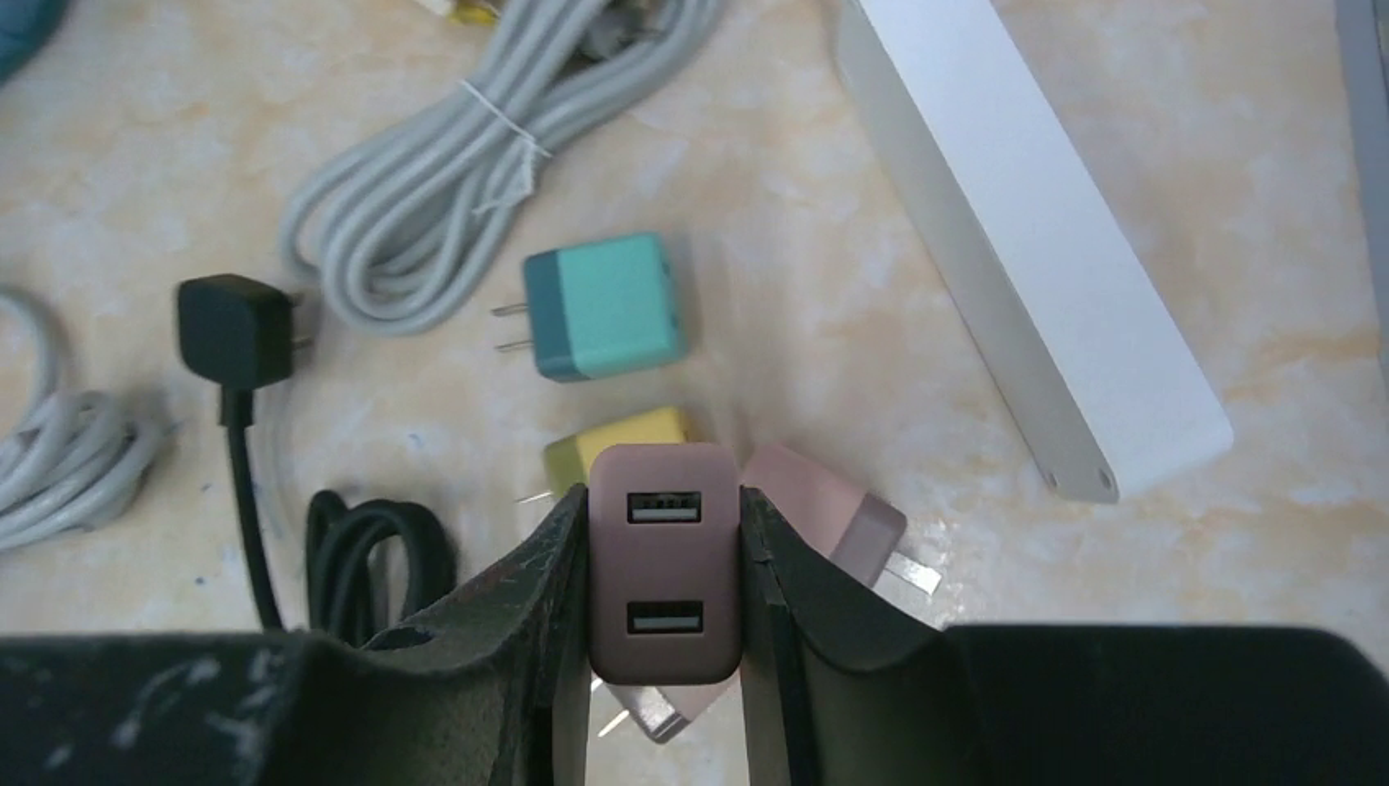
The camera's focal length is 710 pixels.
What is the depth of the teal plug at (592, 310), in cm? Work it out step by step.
Real size: about 4.7 cm
Endpoints: (530, 323), (675, 295)
Size in the image = sqrt((675 - 530)^2 + (323 - 295)^2) = 148 px
Depth = focal length * real size / size in the image = 710 * 4.7 / 148 = 22.5 cm
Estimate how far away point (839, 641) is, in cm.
6.8
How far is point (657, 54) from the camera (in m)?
0.24
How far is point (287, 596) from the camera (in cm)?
26.1
